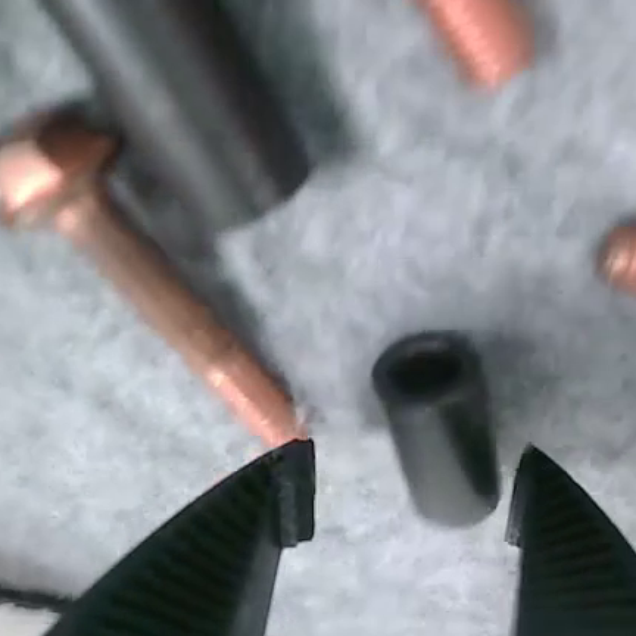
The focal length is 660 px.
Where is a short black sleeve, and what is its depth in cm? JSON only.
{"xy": [436, 420], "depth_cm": 10.3}
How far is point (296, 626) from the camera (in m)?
0.204
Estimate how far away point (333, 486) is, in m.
0.150
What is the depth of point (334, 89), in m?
0.087
